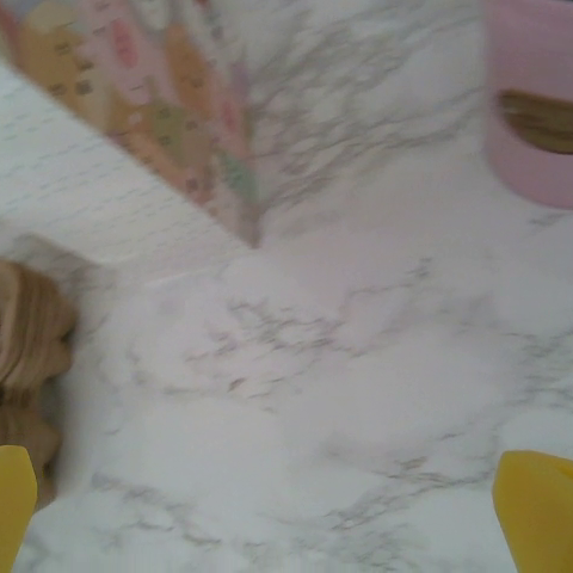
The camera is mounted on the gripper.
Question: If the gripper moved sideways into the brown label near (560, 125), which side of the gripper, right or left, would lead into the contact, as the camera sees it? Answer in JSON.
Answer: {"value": "right"}

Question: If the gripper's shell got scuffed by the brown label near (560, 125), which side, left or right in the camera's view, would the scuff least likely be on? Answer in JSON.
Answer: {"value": "left"}

